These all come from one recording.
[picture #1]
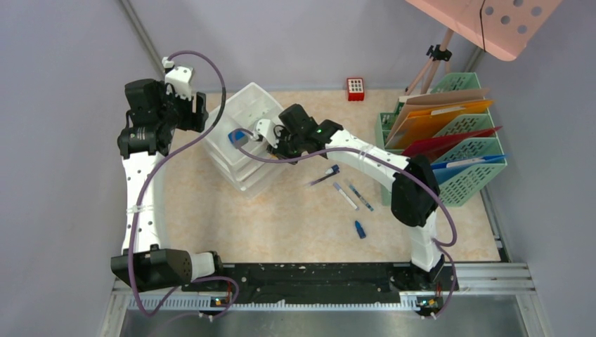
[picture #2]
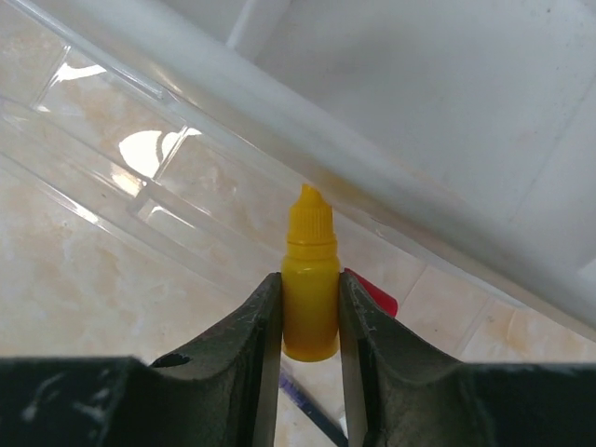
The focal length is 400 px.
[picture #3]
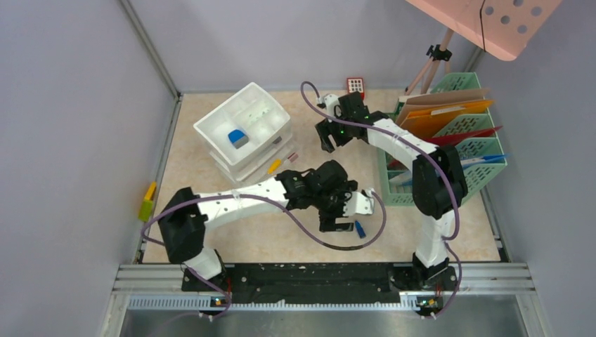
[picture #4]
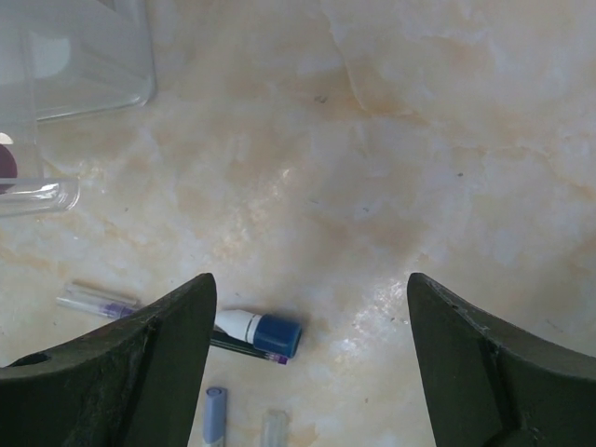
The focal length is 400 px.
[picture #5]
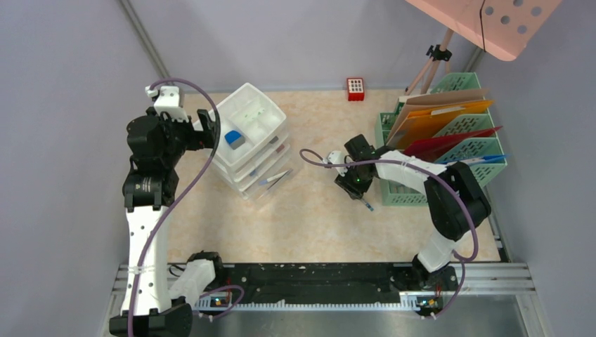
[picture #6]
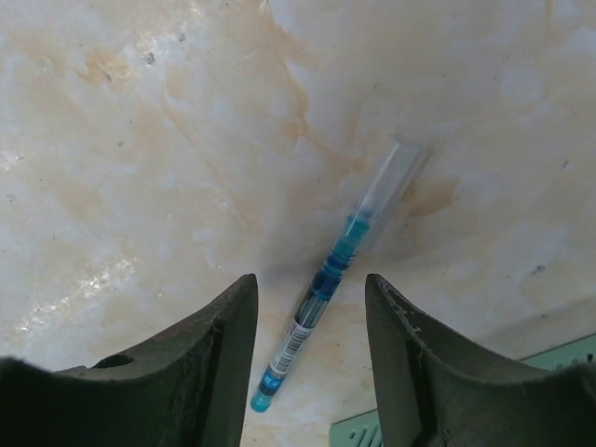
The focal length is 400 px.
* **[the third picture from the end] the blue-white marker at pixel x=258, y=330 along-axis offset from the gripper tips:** 21 millimetres
